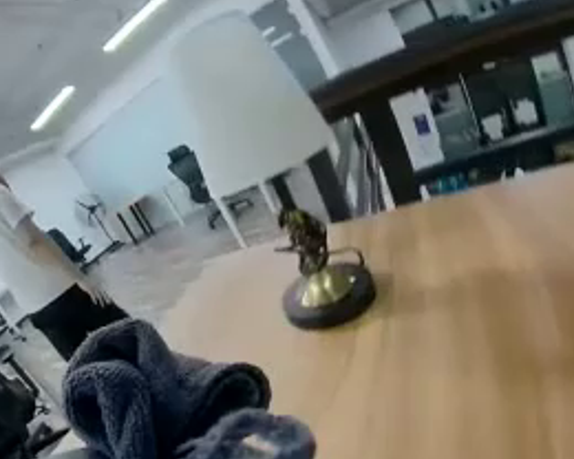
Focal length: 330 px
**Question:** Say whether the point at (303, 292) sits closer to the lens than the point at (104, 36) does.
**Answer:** Yes.

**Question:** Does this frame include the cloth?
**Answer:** Yes.

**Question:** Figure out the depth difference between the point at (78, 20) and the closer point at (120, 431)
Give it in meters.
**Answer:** 3.63 meters.

